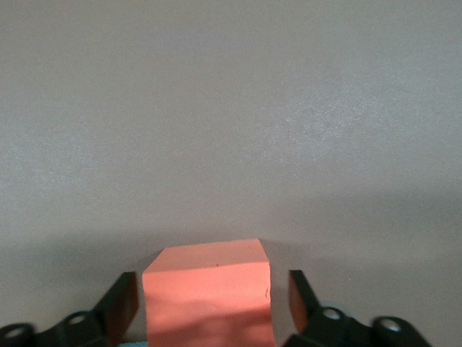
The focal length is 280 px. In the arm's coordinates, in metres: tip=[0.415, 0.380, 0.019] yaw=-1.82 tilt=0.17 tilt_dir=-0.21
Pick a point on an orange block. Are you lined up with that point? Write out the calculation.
Orange block: pixel (207, 298)
Going straight down, the gripper lands at: (214, 276)
Error right in the picture: about -0.001 m
Error up in the picture: about 0.001 m
Picture right, in the arm's axes = (cos(yaw), sin(yaw)) = (cos(-1.82), sin(-1.82)) = (-0.247, -0.969)
Picture up, in the arm's axes = (-sin(yaw), cos(yaw)) = (0.969, -0.247)
Move = error right * picture right + error up * picture up = -0.001 * (-0.247, -0.969) + 0.001 * (0.969, -0.247) = (0.001, 0.001) m
Goal = tip + move = (0.415, 0.380) + (0.001, 0.001) = (0.416, 0.381) m
Length of the move = sqrt(0.001^2 + 0.001^2) = 0.001 m
Lined up (within 0.02 m)? 0.001 < 0.02, so yes
